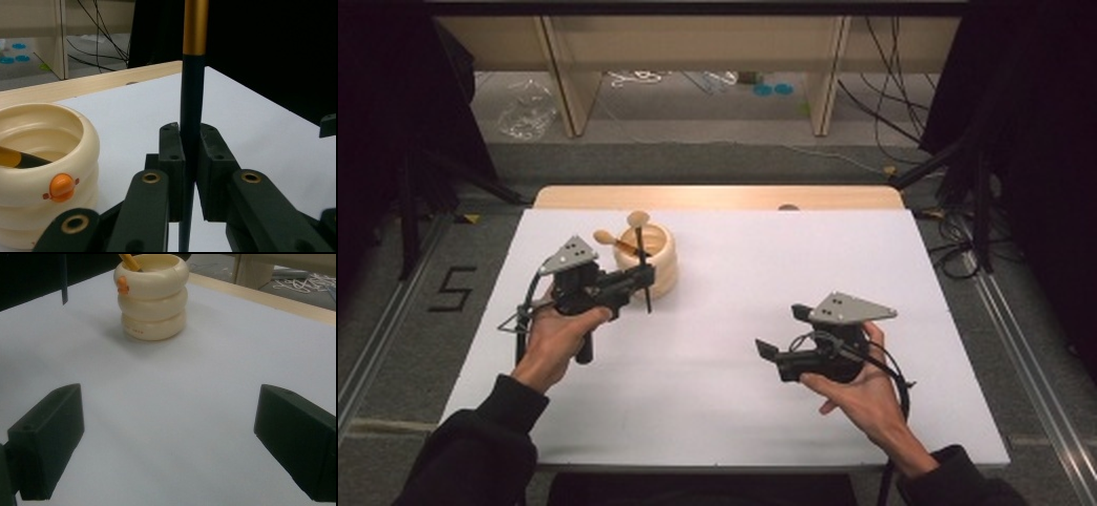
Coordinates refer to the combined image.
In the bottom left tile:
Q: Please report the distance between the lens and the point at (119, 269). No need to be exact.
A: The distance between the lens and the point at (119, 269) is 30 cm.
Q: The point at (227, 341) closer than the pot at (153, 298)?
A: nope
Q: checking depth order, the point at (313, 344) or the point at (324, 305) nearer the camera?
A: Between the point at (324, 305) and the point at (313, 344), the nearer to the camera turns out to be the point at (313, 344).
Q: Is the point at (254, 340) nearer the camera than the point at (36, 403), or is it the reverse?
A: Between the point at (254, 340) and the point at (36, 403), the lens is nearest to the point at (36, 403).
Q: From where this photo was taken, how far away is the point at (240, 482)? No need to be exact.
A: Relative to the camera, the point at (240, 482) sits at a depth of 20 cm.
